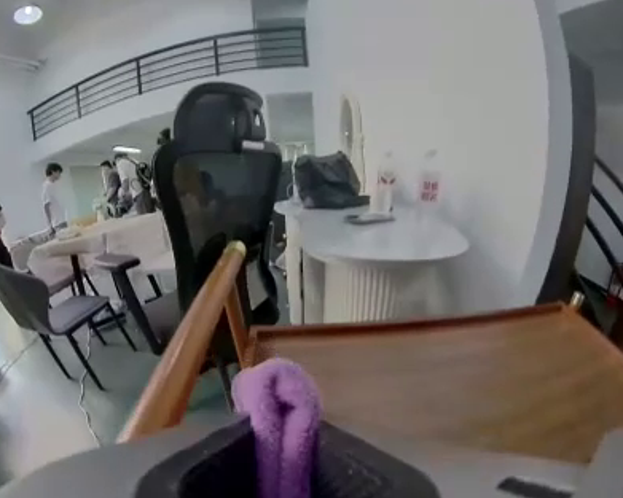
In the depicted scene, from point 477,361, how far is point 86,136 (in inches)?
212.54

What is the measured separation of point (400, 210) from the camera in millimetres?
881

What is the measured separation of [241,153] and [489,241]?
0.74 m

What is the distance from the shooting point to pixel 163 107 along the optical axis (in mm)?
3274

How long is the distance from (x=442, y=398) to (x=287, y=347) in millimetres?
204

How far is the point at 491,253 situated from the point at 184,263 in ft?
2.84

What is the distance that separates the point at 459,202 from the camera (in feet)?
2.61

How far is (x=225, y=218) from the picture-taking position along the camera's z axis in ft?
2.20

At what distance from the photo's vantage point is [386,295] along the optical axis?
50.7 cm

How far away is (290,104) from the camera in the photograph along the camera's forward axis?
3.87 metres

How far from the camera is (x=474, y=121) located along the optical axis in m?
0.67

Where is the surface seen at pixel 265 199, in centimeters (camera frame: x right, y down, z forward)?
(-15.4, -17.1, 81.7)

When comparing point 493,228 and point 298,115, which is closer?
point 493,228

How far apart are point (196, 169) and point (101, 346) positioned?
4.658 feet

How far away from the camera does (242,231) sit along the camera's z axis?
0.77m

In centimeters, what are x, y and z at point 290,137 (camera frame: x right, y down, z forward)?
(-31.9, -193.3, 408.1)

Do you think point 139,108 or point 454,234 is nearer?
point 454,234

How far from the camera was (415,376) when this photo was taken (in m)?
0.26

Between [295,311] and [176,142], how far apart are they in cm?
111.0

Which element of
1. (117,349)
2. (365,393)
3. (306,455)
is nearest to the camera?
(306,455)

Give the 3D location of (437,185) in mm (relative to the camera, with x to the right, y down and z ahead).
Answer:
(368, -194, 688)

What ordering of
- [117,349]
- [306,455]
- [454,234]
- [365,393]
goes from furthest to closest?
1. [117,349]
2. [454,234]
3. [365,393]
4. [306,455]
